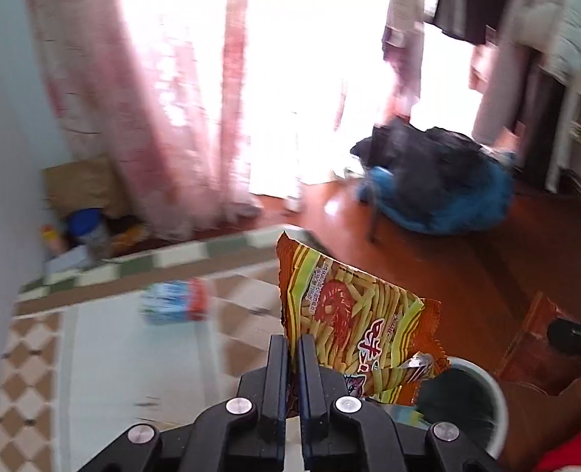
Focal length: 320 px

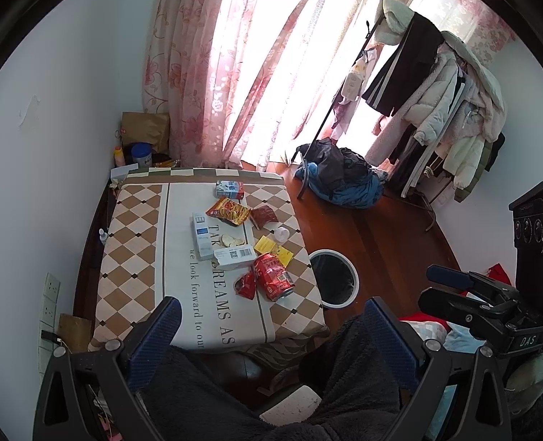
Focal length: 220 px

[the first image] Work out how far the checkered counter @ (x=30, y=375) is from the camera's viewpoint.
32.6 cm.
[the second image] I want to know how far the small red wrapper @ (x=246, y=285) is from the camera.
49.1 cm.
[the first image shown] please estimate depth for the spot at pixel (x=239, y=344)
37.9 cm.
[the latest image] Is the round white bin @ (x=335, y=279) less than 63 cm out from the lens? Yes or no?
No.
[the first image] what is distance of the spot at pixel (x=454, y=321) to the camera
85.3 cm.
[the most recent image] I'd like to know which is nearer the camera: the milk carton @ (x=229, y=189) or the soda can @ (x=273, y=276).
The soda can.
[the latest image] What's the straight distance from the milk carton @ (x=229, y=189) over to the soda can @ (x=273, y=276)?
30.6 cm.
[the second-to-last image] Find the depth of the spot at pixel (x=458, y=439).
5.4 cm.
